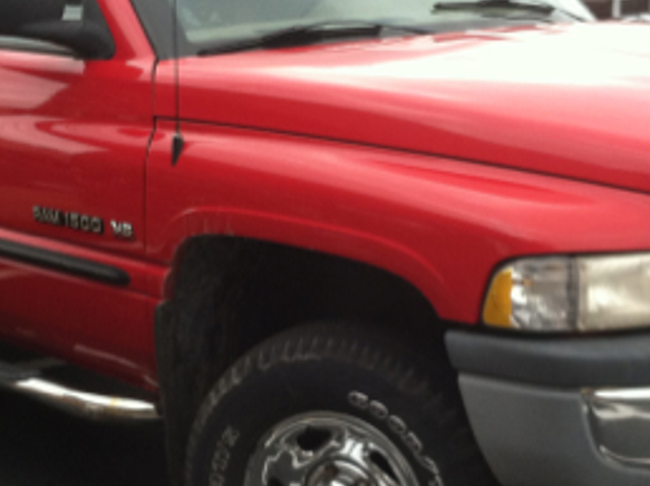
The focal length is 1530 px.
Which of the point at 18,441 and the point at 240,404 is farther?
the point at 18,441

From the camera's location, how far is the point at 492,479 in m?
3.27

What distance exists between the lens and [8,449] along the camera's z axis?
520 cm

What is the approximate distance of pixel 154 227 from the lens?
377cm

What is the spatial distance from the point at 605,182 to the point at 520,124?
230 millimetres

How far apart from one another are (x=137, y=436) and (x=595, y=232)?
8.87 ft

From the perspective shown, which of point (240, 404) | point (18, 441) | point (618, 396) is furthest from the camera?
point (18, 441)

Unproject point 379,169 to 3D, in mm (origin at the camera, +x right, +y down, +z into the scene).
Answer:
(116, -156, 3309)

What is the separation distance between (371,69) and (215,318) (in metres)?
0.74

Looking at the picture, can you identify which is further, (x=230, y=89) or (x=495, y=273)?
(x=230, y=89)

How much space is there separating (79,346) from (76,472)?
912mm

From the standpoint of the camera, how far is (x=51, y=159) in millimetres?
4030

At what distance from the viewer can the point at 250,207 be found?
11.5 ft

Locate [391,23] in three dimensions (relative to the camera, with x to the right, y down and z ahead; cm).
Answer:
(18, -59, 416)

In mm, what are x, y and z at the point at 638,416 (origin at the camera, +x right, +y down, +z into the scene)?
(610, 339, 2992)

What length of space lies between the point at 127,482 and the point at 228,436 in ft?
4.43

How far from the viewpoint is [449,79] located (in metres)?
3.50

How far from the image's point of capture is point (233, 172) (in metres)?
3.56

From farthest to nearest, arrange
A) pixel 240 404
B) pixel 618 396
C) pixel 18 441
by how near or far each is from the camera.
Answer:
pixel 18 441
pixel 240 404
pixel 618 396

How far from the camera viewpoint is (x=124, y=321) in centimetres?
396

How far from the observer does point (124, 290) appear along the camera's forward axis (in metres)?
3.90

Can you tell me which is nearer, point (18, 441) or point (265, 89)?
point (265, 89)

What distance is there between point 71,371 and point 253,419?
2163 mm
